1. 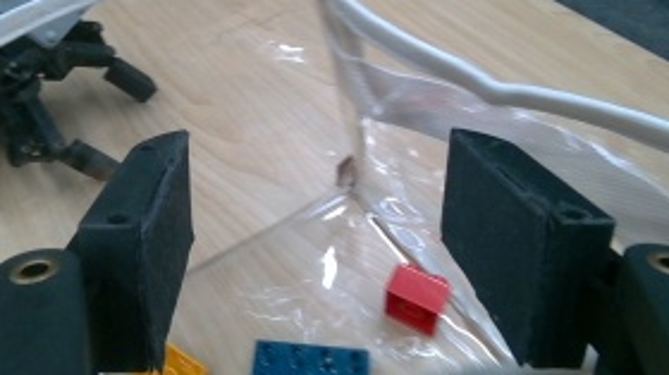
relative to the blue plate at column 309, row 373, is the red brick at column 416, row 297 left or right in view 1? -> right
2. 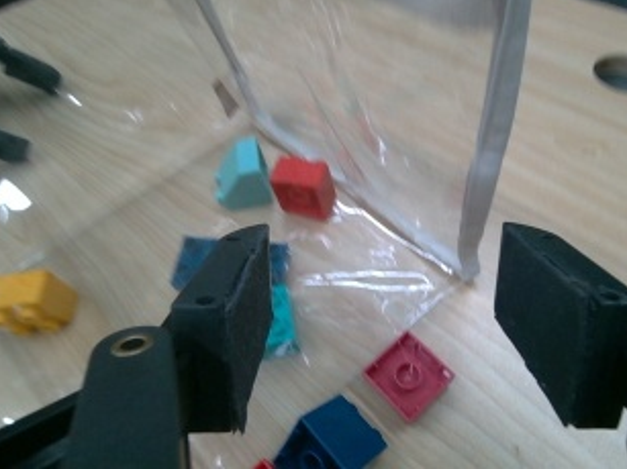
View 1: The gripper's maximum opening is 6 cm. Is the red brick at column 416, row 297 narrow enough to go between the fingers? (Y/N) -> Y
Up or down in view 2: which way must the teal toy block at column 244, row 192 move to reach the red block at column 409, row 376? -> down
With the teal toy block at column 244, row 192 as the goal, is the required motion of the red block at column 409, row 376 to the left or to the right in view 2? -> left
